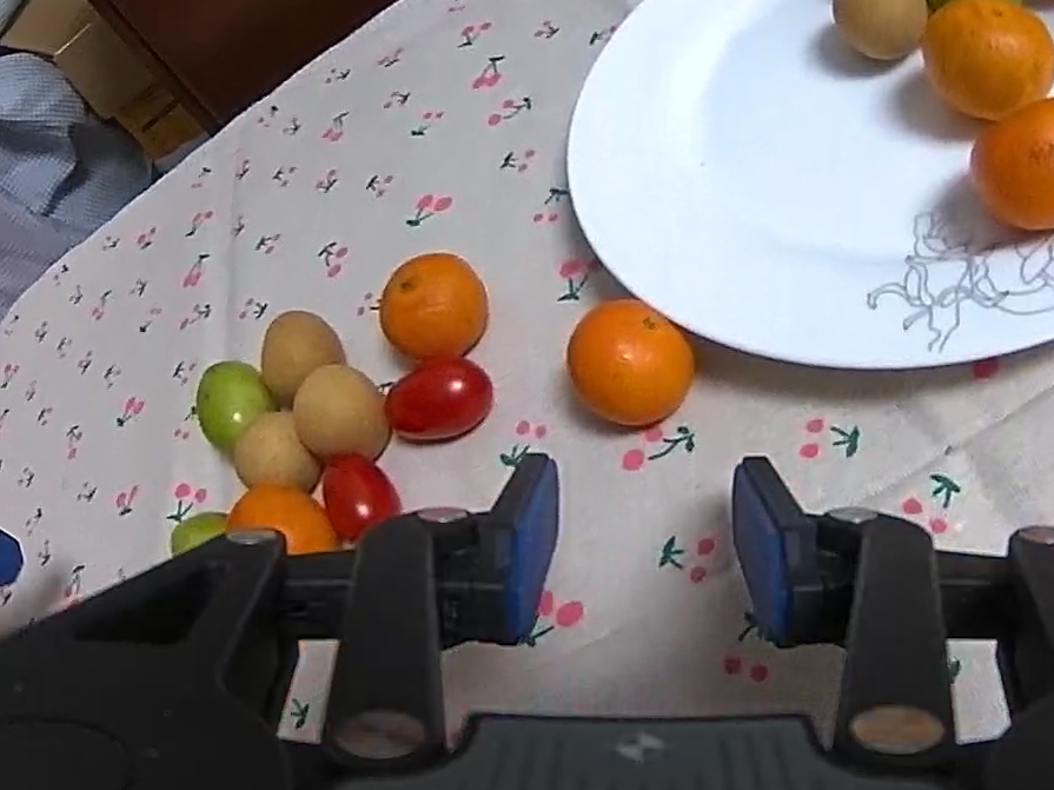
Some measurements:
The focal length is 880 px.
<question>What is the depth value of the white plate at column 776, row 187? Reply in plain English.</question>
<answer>233 millimetres.</answer>
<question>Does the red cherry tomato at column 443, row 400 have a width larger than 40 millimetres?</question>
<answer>No</answer>
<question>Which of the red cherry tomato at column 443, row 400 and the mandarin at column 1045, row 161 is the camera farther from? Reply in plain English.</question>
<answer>The red cherry tomato is farther.</answer>
